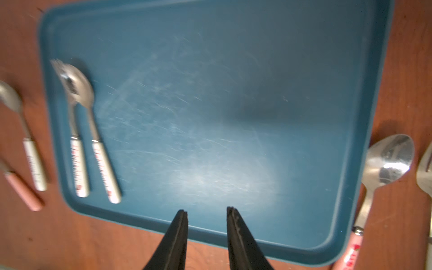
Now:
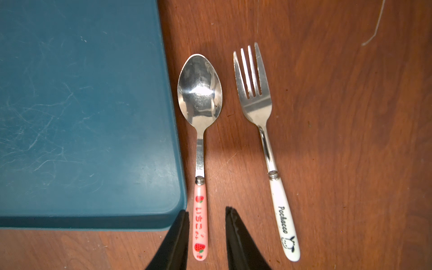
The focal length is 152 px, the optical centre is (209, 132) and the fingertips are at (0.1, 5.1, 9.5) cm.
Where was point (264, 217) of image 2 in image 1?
out of view
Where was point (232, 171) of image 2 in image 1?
[387, 227]
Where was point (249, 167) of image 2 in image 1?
[407, 227]
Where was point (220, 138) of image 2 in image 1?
[385, 198]
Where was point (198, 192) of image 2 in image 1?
[355, 240]
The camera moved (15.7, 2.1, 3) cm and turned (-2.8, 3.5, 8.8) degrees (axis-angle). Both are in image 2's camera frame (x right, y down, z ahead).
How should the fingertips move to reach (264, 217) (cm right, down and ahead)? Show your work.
In image 1: out of view, so can't triangulate
Estimated depth ≈ 14.0 cm
Right of the camera ≈ 5.2 cm
Down from the camera ≈ 7.3 cm
From the fingertips = (right, down, depth) − fingertips = (5.2, 7.3, 14.0) − (0.1, 5.1, 9.5) = (5.1, 2.2, 4.5) cm
Between the fingers? no
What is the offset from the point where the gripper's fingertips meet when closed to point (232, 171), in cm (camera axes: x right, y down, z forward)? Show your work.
In image 1: (387, 227)
Lens distortion: small
Without the rotation = (387, 227) rotated by (2.8, -3.5, -8.8) degrees = (373, 186)
Shift in x = 373 − 232 = 141 px
Pixels from centre = 373 − 209 = 164 px
Depth = (focal length × move right − pixels from centre × move ahead) ÷ shift = (152 × 15.7 − 164 × 3) ÷ 141 = (2386.4 − 492) ÷ 141 = 1894.4 ÷ 141 = 13.4 cm
Right of the camera ≈ 2.1 cm
Down from the camera ≈ 3.2 cm
From the fingertips = (right, down, depth) − fingertips = (2.1, 3.2, 13.4) − (0.1, 5.1, 9.5) = (2.0, -1.9, 3.9) cm
Between the fingers? no
